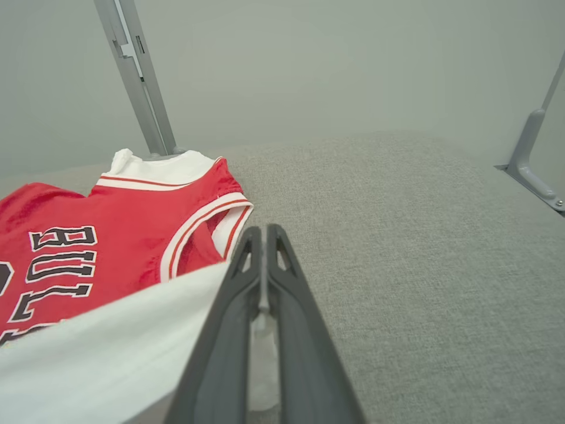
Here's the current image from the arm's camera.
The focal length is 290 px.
### Give me the depth of point (501, 379).
17.3 centimeters

### Give me the depth of the wall post at (136, 76).
63.3 centimeters

### Give me the depth of point (288, 187).
32.5 centimeters

### Give me the depth of point (199, 205).
27.7 centimeters

### Give me the depth of point (222, 49).
63.1 centimeters

### Give me the depth of point (285, 46).
64.6 centimeters

### how far apart point (166, 102) and the wall post at (136, 76)
8.6 centimeters

